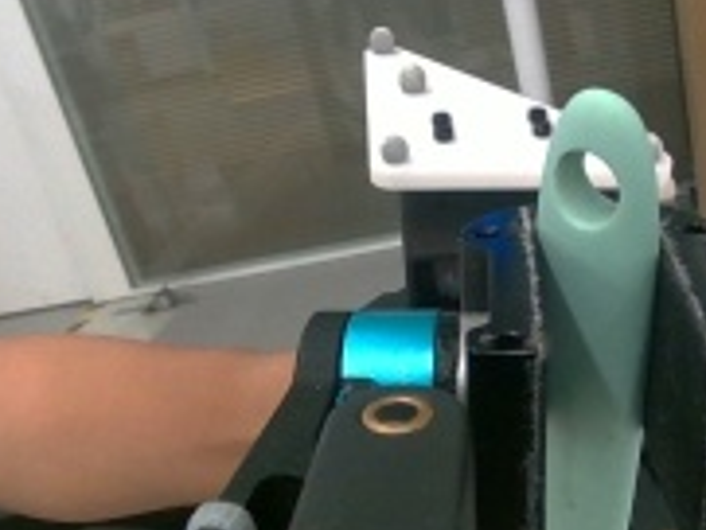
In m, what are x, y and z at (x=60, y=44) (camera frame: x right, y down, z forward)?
(-0.876, -0.677, 2.765)

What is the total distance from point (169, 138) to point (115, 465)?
8.065 ft

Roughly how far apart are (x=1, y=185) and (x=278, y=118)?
0.940 meters

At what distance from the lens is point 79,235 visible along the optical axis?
298.2 cm

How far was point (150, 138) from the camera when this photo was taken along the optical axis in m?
2.831

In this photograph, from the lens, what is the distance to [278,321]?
8.270 ft

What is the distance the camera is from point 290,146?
2758mm

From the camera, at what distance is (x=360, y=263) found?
2.751 m

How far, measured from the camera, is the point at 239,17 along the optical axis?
2.636 m

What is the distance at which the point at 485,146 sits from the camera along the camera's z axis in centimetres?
19.5

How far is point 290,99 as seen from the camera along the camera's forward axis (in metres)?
2.700

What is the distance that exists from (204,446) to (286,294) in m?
2.255

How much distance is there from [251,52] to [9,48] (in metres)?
0.735

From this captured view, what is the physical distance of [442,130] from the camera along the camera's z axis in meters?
0.202

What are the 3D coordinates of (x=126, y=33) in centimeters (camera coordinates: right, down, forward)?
(-67.1, -70.9, 271.5)

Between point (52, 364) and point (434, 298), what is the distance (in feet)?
1.056

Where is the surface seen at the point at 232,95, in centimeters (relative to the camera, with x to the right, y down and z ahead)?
(-36.1, -53.0, 273.1)
